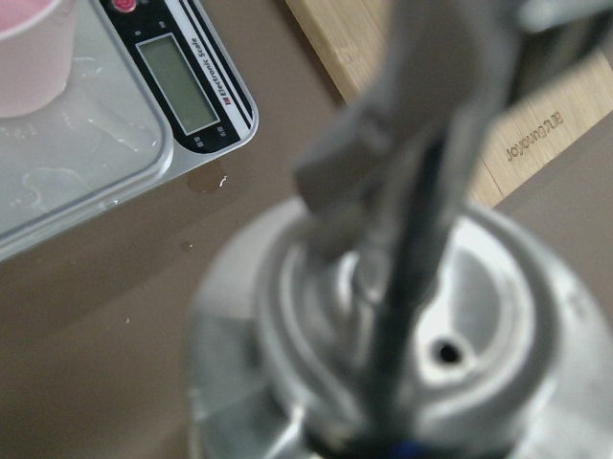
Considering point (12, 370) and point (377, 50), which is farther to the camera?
point (377, 50)

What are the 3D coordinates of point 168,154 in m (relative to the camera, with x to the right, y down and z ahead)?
(-0.069, -0.036, 0.218)

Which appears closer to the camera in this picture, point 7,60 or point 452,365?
point 452,365

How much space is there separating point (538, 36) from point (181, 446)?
0.25 m

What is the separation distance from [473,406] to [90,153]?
18.8 centimetres

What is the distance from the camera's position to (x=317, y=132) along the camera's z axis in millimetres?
290

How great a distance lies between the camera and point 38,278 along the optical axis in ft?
0.74

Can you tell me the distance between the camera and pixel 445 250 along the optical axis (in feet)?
0.33

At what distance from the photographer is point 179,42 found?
0.794 feet

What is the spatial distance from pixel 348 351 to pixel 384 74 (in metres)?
0.07

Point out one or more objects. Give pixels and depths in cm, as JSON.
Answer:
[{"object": "cap", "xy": [421, 344], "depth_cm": 11.3}, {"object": "cup", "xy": [30, 49], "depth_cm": 13.9}]

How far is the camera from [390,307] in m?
0.11

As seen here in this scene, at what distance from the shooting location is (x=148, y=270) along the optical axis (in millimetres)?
244

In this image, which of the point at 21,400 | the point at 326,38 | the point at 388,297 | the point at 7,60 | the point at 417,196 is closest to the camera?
the point at 417,196

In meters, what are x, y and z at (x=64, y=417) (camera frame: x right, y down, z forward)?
(-0.122, 0.095, 0.222)

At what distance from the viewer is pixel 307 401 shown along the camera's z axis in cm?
10.9

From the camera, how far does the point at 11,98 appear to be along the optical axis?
0.17m

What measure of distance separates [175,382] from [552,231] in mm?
303
